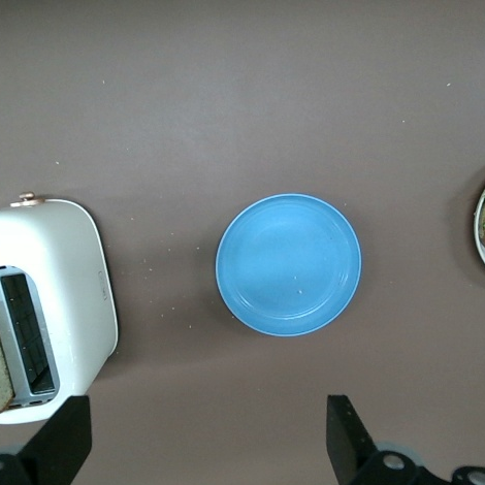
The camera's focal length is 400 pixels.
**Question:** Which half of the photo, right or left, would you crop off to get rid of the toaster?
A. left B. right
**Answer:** A. left

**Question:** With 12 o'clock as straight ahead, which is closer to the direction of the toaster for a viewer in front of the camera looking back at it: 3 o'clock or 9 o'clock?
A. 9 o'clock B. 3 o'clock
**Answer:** B. 3 o'clock

